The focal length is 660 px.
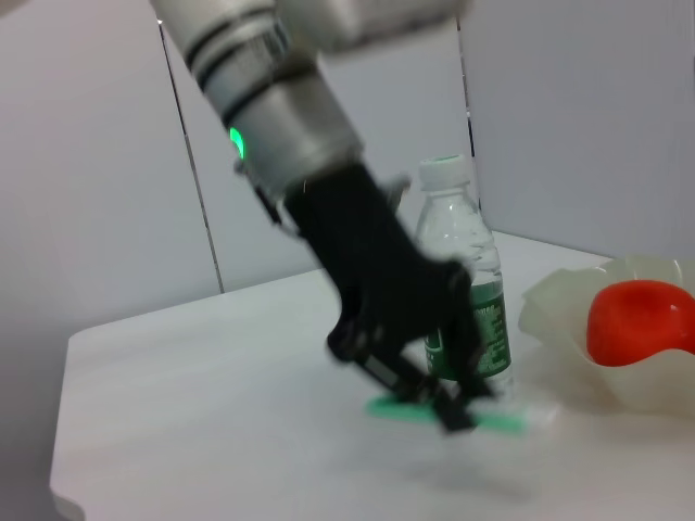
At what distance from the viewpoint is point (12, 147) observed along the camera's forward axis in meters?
0.773

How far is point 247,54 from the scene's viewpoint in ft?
1.057

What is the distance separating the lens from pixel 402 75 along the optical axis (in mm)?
912

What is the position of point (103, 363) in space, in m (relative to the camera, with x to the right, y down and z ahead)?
(-0.262, 0.105, 0.692)

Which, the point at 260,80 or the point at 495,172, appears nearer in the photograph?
the point at 260,80

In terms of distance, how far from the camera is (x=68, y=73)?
30.57 inches

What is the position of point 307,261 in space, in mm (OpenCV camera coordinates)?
(-66, -2, 925)

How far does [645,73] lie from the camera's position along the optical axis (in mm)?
636

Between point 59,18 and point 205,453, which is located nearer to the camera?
point 205,453

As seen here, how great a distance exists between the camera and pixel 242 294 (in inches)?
33.84

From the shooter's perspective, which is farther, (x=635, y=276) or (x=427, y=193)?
(x=635, y=276)

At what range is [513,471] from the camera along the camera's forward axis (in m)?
0.391

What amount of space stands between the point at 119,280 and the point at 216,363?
27.7 centimetres

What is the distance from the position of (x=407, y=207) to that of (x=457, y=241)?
53.0 cm

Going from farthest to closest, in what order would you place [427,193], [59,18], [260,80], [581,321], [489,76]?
[489,76] → [59,18] → [581,321] → [427,193] → [260,80]

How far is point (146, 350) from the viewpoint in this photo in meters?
0.709

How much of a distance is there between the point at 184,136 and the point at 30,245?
226 millimetres

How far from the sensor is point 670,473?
0.365 meters

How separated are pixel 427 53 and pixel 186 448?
648mm

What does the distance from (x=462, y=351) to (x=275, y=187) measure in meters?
0.133

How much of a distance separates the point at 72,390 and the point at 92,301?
0.230m

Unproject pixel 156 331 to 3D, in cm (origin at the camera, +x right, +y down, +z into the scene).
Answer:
(-23.0, 8.0, 76.8)

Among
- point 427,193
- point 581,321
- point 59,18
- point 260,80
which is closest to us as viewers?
point 260,80
